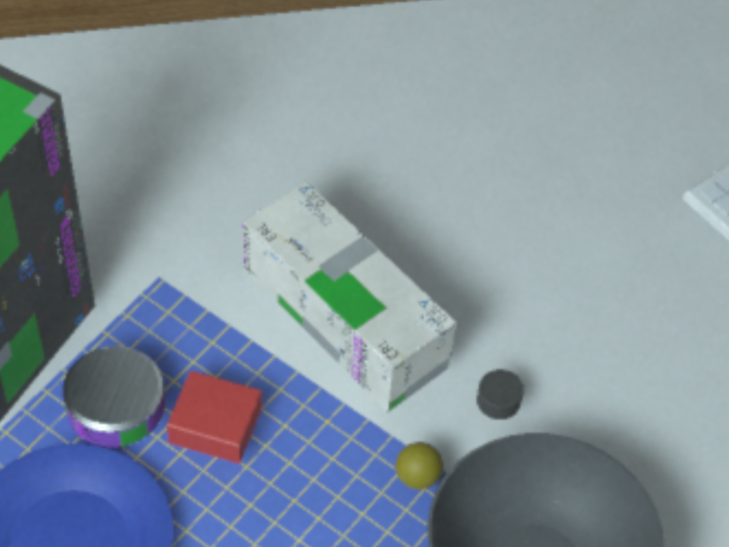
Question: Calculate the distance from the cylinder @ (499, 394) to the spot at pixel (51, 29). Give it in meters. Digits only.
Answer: 1.58

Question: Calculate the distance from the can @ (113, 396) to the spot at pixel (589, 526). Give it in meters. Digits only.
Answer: 0.41

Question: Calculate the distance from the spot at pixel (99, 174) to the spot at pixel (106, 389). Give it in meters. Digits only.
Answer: 0.26

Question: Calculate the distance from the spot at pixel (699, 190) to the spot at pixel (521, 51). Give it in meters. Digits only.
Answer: 0.24

